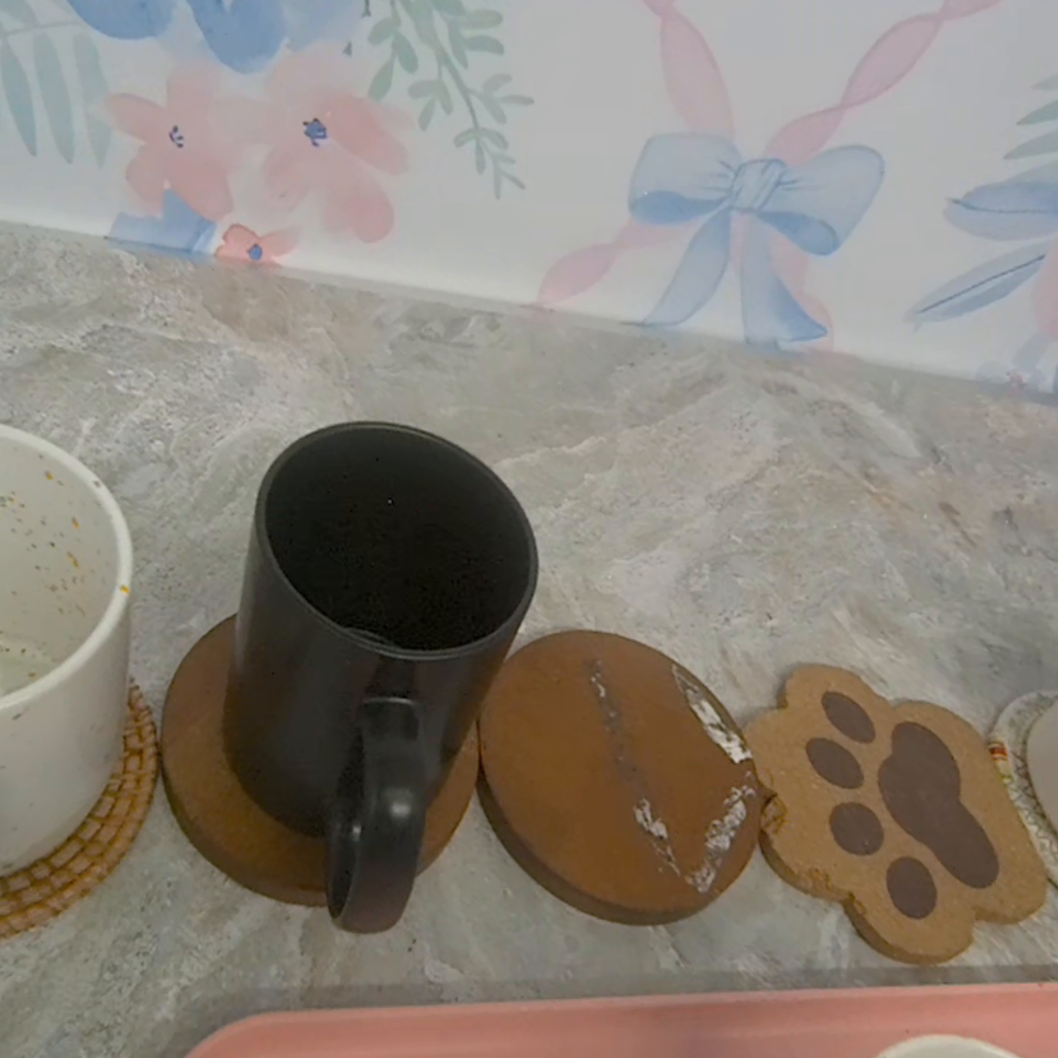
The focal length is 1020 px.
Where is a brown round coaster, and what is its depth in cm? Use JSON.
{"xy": [623, 780], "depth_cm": 36.7}
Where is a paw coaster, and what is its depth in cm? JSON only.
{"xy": [896, 838], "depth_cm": 39.0}
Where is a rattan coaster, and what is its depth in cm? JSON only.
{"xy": [55, 882], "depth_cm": 29.9}
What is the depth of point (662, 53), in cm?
49.8
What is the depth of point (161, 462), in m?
0.417
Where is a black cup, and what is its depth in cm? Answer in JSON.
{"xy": [389, 565], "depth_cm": 33.5}
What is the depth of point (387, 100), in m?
0.496
